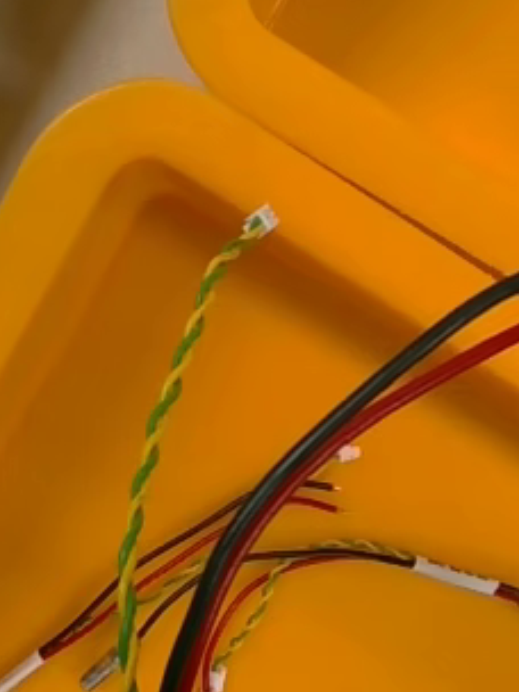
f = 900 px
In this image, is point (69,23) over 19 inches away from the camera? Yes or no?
no
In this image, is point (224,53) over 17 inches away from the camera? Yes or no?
no
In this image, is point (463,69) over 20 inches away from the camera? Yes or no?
no
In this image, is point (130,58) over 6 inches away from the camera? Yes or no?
yes
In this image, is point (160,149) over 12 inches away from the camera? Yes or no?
no
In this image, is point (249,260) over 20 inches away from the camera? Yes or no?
no
